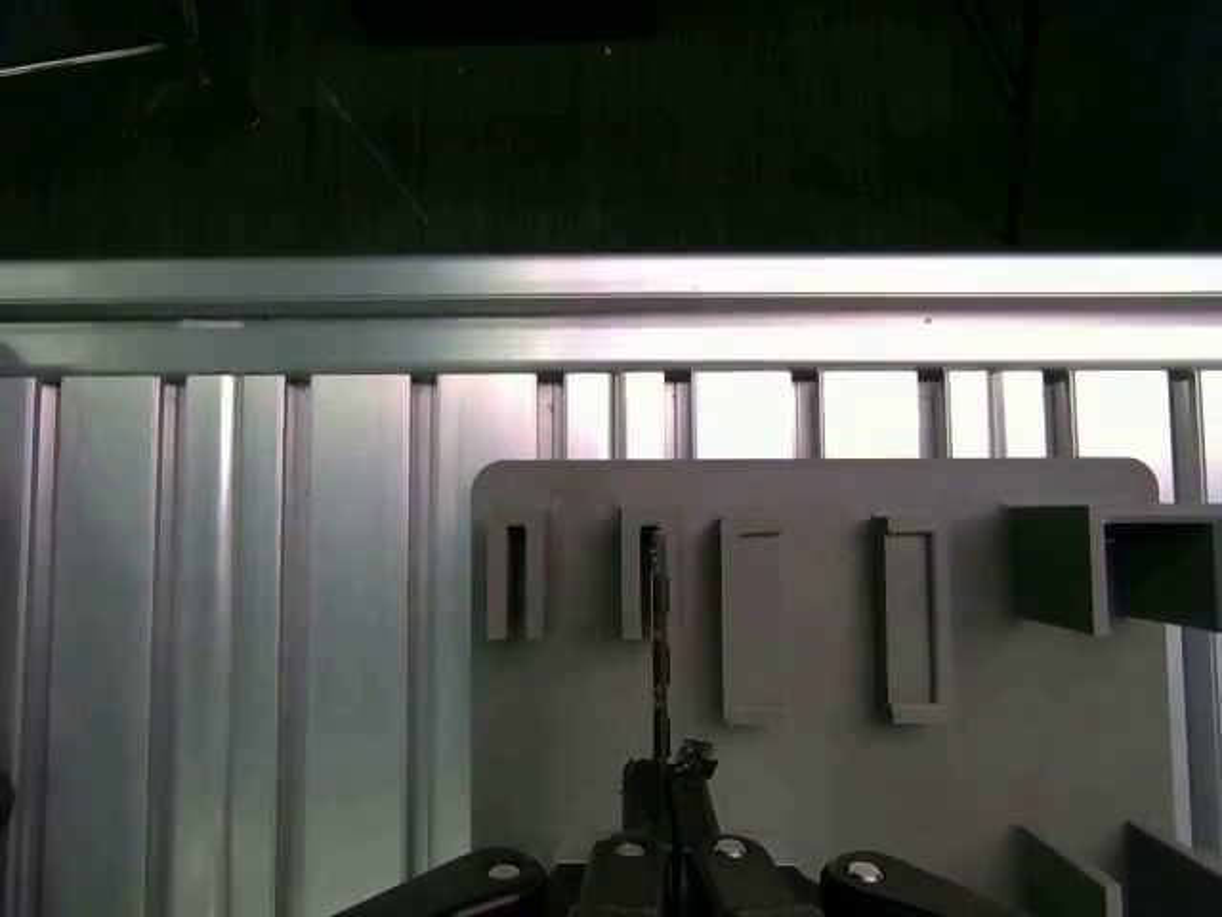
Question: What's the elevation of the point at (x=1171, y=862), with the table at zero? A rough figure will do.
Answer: Its height is 1 inch.

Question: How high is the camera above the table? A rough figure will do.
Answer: It's 9 inches up.

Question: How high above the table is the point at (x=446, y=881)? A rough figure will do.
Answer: Its height is 5 inches.

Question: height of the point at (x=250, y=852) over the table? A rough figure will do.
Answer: Its height is 0 inches.

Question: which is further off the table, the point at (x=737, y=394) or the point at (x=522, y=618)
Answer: The point at (x=522, y=618) is higher.

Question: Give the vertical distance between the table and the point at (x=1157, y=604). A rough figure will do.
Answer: It's 1 inch up.

